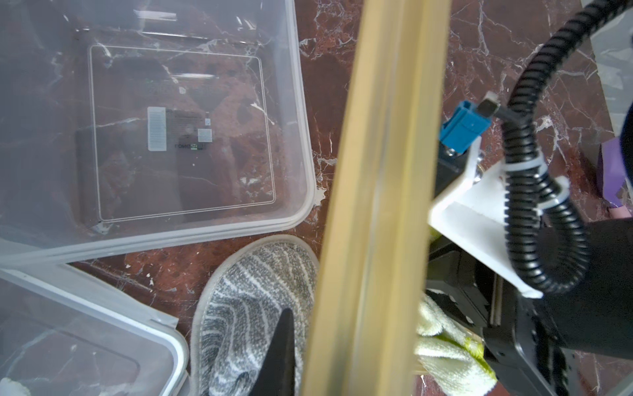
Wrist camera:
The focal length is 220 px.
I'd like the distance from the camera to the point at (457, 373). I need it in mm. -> 136
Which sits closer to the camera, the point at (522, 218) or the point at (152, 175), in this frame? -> point at (522, 218)
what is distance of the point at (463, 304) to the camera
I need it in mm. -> 130
